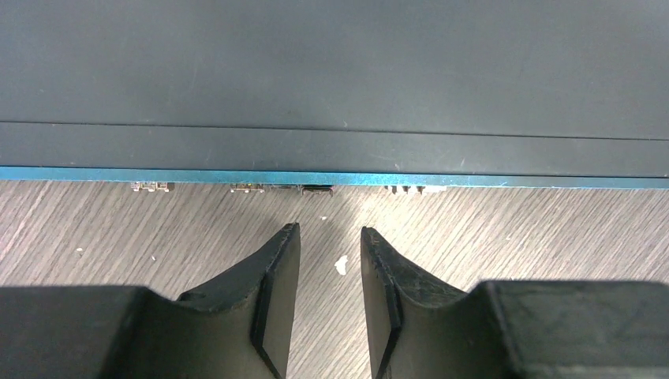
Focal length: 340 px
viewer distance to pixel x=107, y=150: 12.2 centimeters
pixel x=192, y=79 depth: 12.1 centimeters
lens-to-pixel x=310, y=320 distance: 18.2 centimeters
